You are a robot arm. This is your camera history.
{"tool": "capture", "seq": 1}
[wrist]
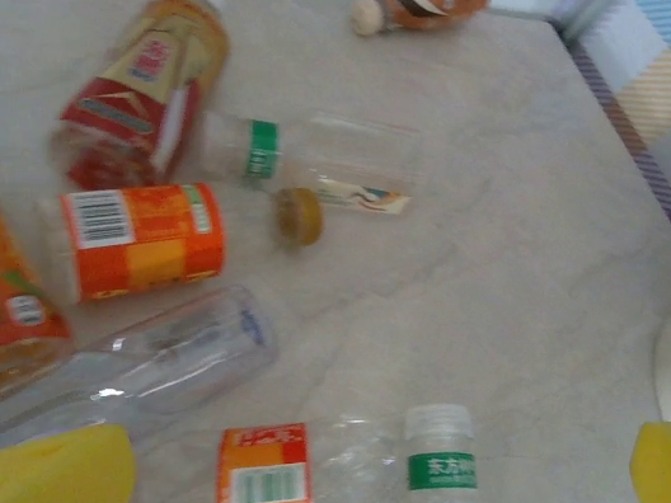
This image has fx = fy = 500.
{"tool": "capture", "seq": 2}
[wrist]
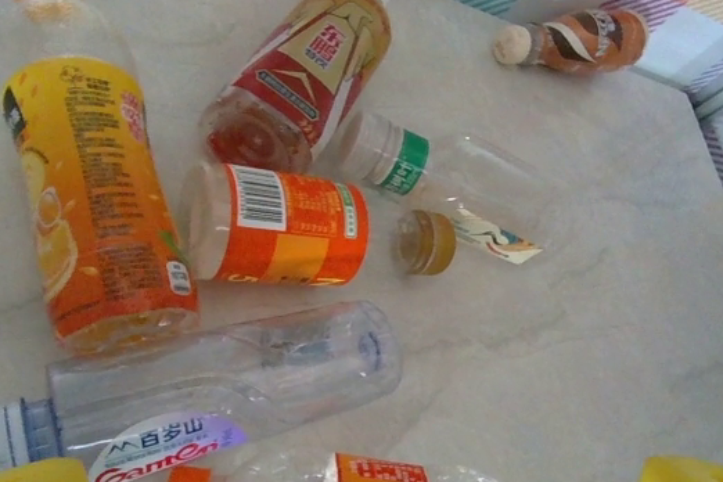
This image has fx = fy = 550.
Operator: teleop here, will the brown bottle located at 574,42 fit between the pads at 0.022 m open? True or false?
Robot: false
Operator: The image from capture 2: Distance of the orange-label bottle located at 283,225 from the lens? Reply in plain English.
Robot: The camera depth at the orange-label bottle located at 283,225 is 0.258 m.
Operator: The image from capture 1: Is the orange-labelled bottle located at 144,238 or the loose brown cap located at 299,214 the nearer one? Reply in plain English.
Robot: Depth-wise, of the orange-labelled bottle located at 144,238 and the loose brown cap located at 299,214, the nearer is the orange-labelled bottle.
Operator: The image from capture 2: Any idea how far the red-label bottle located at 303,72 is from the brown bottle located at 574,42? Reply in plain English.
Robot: The distance separating the red-label bottle located at 303,72 and the brown bottle located at 574,42 is roughly 0.324 m.
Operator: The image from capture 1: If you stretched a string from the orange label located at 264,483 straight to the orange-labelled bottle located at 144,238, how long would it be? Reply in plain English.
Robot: The direct distance between the orange label located at 264,483 and the orange-labelled bottle located at 144,238 works out to 0.136 m.
